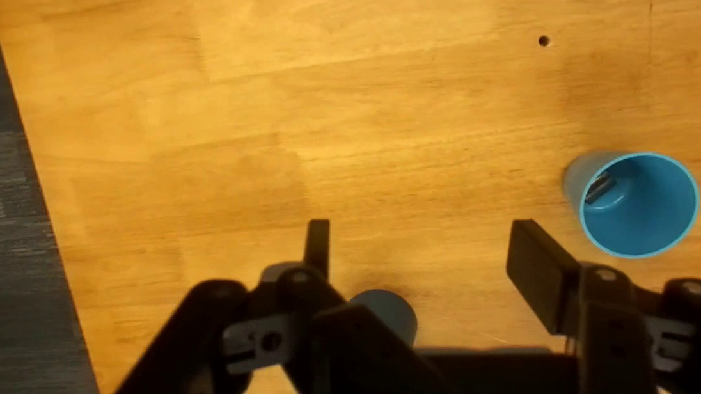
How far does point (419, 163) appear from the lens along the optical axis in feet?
1.456

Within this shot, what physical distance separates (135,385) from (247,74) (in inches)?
15.78

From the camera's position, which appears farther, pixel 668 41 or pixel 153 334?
pixel 153 334

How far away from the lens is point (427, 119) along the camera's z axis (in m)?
0.433

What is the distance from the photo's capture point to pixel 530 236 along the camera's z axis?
0.155 m

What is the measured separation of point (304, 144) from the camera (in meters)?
0.457

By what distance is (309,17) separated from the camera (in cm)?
42.7

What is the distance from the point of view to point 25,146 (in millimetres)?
1406

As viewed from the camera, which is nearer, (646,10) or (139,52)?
(646,10)

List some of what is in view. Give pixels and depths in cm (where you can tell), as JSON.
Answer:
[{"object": "upright cup", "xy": [650, 210], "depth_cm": 39.8}, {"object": "block", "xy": [600, 187]}, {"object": "desk", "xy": [237, 127], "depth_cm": 46.4}]

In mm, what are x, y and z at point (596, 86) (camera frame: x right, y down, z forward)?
(209, -95, 404)

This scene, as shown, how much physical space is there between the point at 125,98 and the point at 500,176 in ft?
1.246

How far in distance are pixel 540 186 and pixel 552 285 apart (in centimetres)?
31.5

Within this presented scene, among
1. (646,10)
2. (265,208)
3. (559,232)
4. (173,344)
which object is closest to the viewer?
(173,344)

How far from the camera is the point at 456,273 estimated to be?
465mm

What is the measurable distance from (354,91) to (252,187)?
14.2 centimetres

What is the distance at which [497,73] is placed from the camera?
1.356 feet

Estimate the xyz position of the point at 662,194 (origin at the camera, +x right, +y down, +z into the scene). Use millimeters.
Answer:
(253, -2, 387)
